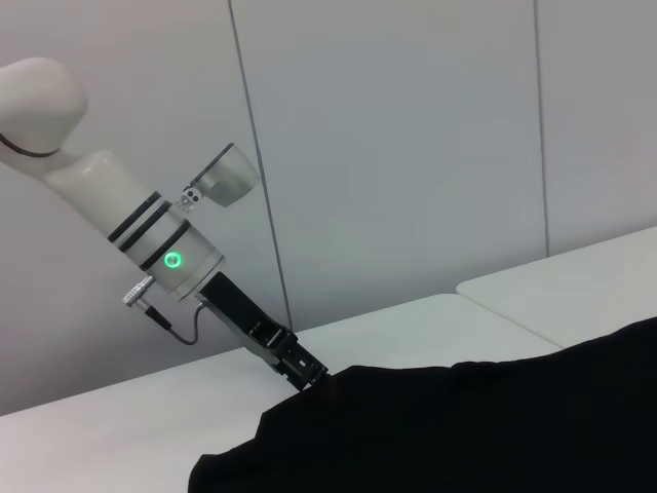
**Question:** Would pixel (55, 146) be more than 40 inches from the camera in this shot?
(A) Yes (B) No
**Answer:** B

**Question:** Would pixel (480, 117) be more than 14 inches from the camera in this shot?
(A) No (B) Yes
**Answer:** B

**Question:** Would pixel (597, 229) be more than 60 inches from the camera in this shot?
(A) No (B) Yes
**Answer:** A

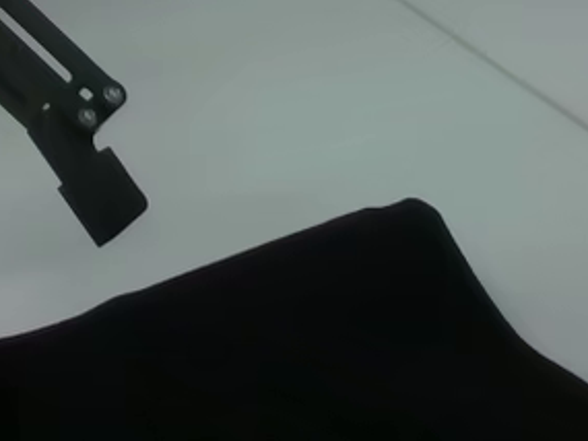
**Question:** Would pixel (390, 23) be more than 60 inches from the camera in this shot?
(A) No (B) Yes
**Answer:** A

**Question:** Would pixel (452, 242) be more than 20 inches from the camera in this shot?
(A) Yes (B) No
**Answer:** B

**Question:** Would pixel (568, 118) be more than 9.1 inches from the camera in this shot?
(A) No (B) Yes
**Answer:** B

